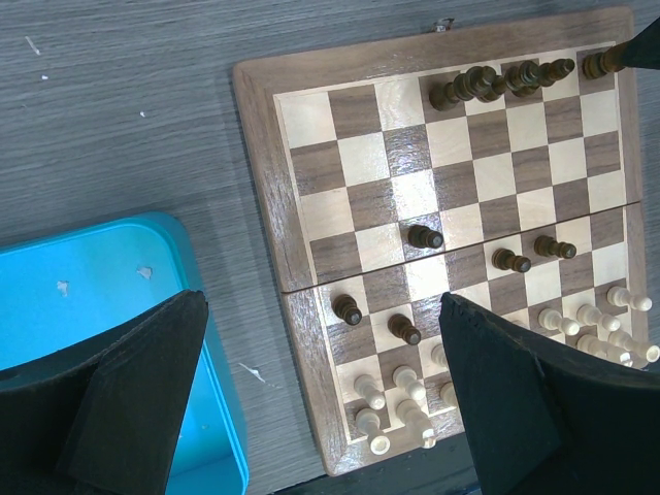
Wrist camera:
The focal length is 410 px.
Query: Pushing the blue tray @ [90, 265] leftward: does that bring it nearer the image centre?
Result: no
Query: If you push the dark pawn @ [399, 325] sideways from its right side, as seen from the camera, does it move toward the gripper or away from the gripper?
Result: toward the gripper
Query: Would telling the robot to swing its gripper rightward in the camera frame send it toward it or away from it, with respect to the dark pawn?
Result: toward it
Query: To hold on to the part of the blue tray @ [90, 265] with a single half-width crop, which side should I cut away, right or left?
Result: right
